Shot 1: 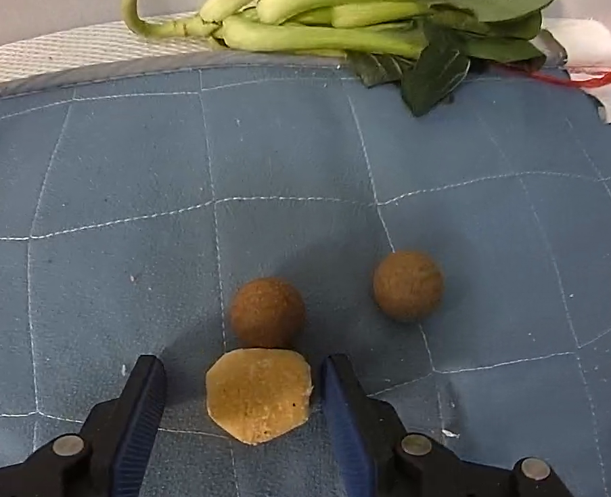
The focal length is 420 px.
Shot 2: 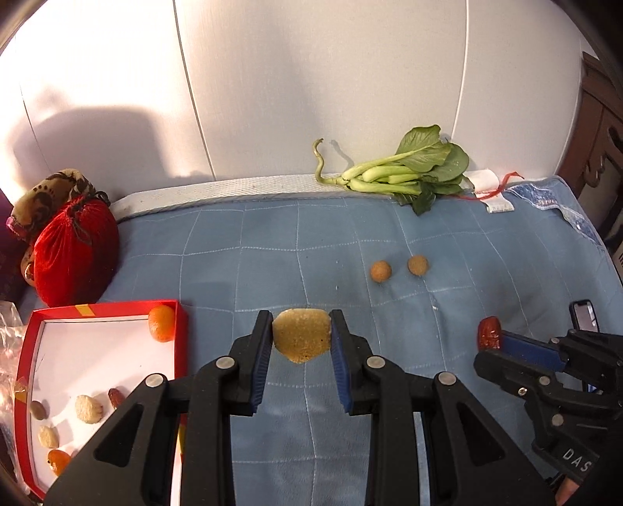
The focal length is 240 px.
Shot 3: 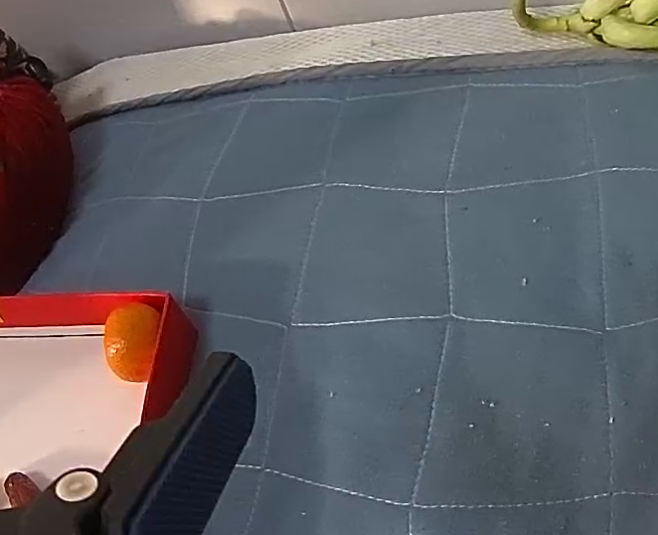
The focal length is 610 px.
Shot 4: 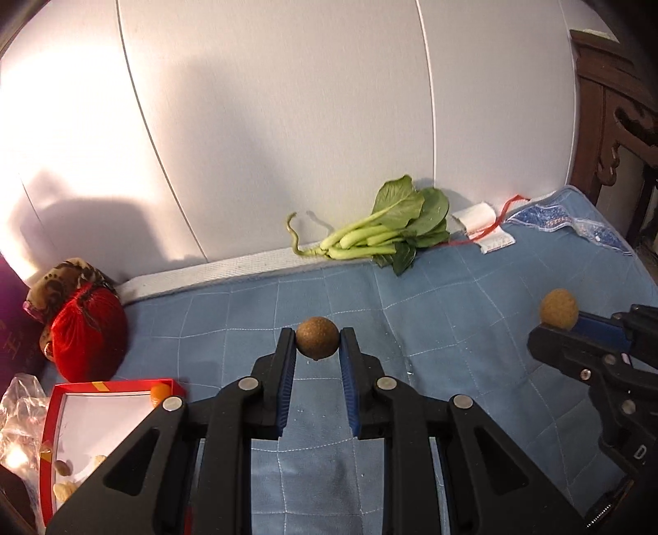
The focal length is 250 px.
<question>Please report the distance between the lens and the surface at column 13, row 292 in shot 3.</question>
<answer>0.351 m.</answer>
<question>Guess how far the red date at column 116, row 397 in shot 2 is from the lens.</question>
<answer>0.137 m.</answer>
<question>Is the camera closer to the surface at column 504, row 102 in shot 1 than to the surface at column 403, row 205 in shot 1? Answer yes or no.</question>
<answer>No.</answer>
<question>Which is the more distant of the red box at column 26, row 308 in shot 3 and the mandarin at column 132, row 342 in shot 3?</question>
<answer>The red box.</answer>
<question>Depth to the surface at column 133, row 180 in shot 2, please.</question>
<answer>0.340 m.</answer>
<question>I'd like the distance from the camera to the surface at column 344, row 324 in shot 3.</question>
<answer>0.255 m.</answer>
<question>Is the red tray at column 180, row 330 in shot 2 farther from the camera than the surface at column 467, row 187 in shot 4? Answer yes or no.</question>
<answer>No.</answer>
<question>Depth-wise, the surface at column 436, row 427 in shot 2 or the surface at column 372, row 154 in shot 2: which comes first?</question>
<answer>The surface at column 436, row 427 in shot 2.</answer>
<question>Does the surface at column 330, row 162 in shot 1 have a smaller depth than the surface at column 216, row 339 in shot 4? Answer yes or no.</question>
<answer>Yes.</answer>
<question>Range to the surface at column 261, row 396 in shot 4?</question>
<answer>0.077 m.</answer>
